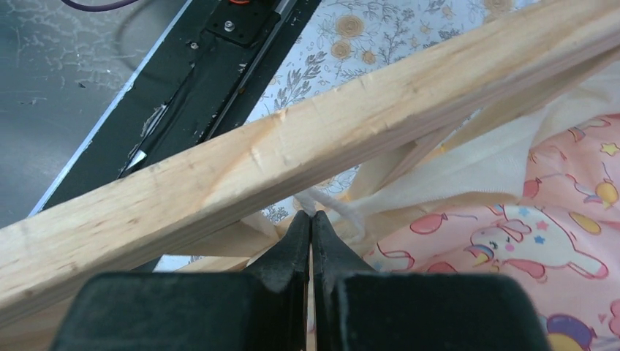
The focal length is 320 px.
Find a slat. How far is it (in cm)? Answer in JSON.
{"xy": [138, 219], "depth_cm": 7.1}
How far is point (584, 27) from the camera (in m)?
0.085
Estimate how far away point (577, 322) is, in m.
0.142
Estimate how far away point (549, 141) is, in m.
0.244
